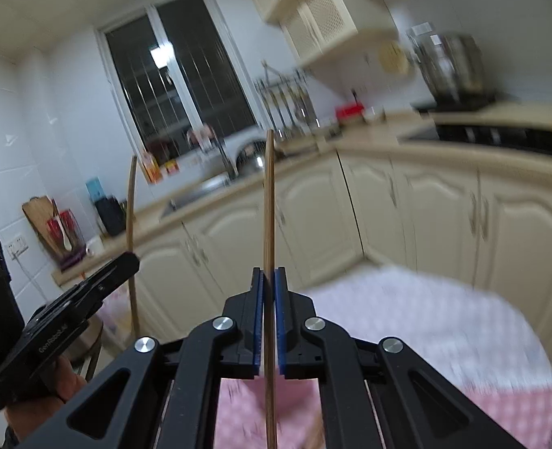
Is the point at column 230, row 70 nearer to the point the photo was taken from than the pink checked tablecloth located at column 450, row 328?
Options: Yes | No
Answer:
No
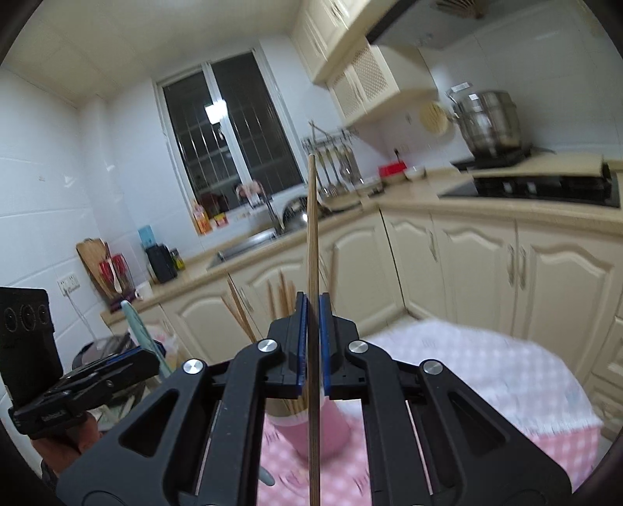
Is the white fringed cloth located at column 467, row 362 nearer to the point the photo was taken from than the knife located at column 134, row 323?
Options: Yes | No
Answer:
No
